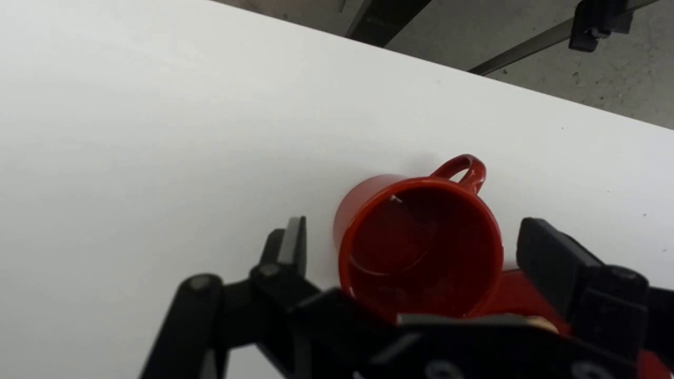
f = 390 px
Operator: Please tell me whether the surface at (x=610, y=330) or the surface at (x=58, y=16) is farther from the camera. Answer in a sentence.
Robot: As for the surface at (x=610, y=330) and the surface at (x=58, y=16), the farther away is the surface at (x=58, y=16).
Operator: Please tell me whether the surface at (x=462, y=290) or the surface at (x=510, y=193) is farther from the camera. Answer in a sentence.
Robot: As for the surface at (x=462, y=290) and the surface at (x=510, y=193), the farther away is the surface at (x=510, y=193).
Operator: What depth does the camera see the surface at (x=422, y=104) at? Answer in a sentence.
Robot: From where the picture was taken, the surface at (x=422, y=104) is about 28.5 centimetres away.
